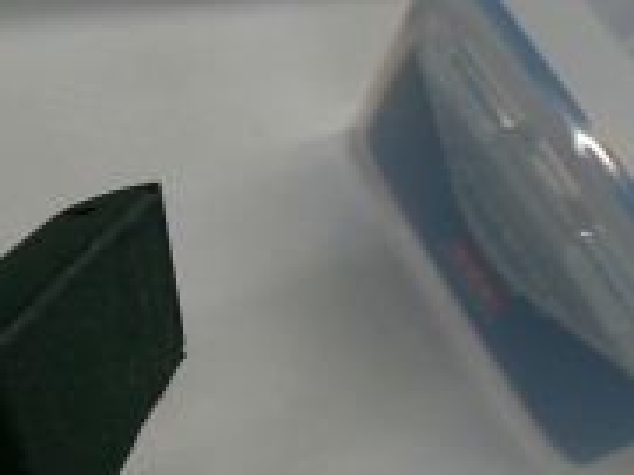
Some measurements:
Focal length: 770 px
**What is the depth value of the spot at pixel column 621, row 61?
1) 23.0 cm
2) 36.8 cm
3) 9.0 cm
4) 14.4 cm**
4

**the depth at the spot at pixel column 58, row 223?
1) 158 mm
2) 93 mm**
2

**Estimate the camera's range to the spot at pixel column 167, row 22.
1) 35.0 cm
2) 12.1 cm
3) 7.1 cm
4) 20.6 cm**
4

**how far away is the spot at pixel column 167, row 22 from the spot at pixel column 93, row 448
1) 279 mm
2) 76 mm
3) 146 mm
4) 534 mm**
3

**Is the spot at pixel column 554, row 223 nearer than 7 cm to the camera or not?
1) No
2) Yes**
1

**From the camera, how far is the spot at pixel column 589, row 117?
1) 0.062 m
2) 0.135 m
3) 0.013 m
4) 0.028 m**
2

